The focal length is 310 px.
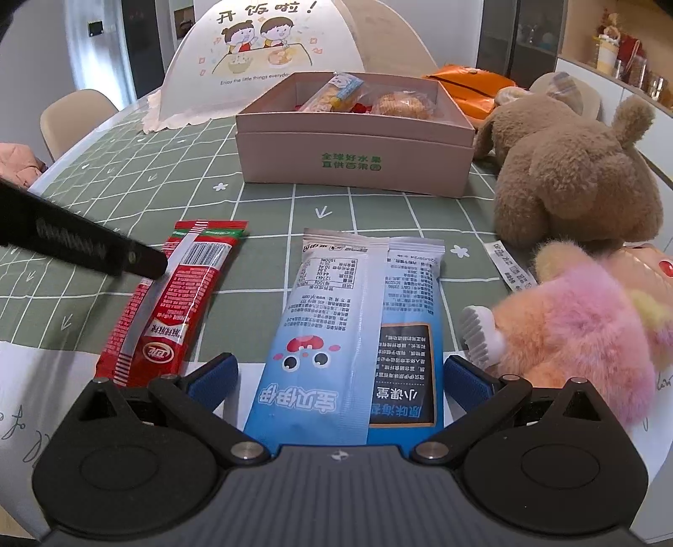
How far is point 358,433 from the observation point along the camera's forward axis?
0.365 ft

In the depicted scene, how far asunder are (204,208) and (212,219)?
22 mm

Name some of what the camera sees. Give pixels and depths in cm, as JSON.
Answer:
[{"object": "blue-and-white snack packet", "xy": [345, 337], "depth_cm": 13.8}, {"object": "brown plush toy", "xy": [576, 168], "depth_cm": 13.1}, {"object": "pink-orange plush toy", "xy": [581, 328], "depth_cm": 11.4}, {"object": "orange bag", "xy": [467, 84], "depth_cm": 35.3}, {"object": "pink box", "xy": [353, 168], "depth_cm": 25.1}, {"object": "domed food cover", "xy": [274, 55], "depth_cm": 39.9}]

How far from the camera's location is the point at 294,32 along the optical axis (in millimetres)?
387

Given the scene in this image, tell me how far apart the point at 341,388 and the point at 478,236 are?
16.8 centimetres

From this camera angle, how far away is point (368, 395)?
12.1cm

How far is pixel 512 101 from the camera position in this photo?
0.252 meters

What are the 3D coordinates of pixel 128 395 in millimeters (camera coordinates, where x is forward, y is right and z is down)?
(72, -61, 32)

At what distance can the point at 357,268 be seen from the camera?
17.4 cm

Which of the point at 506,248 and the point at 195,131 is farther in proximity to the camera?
the point at 195,131

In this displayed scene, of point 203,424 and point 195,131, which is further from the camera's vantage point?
point 195,131

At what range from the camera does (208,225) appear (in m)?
0.213

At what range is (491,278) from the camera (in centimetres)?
19.3

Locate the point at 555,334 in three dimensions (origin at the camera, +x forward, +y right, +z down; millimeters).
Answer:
(123, 103, 24)

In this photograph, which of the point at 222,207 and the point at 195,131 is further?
the point at 195,131

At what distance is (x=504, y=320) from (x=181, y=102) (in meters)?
0.553

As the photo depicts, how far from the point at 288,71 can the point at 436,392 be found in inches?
19.33

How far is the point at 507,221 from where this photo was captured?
0.669 ft
